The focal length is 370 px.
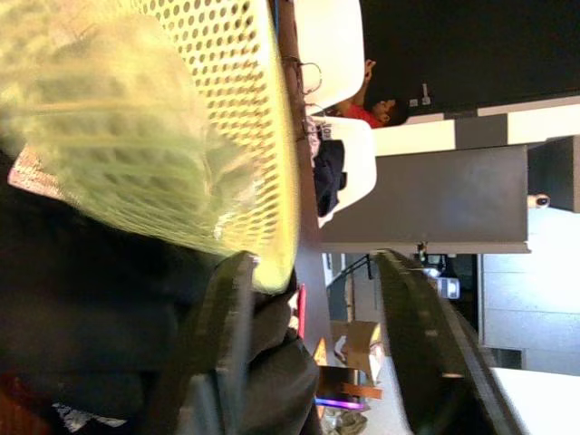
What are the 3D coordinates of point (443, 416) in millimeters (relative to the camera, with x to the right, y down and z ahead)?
(28, 37, 68)

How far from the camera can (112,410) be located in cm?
18.4

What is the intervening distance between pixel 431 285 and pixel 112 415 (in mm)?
178

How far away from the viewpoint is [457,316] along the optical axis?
7.9cm

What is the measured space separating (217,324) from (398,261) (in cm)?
4.9

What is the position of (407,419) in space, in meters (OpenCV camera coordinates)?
(0.026, 0.046, 0.082)

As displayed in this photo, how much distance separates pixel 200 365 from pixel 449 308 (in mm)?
54

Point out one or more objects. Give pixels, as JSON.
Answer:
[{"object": "pale green perforated basket", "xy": [217, 109]}]

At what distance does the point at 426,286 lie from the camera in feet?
0.28

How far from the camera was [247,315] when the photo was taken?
0.289ft

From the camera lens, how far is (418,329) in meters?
0.08

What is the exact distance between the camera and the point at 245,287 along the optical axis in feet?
0.29

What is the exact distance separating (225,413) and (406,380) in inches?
1.58

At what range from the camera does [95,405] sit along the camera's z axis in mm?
179

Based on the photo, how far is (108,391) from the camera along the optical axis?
185 mm
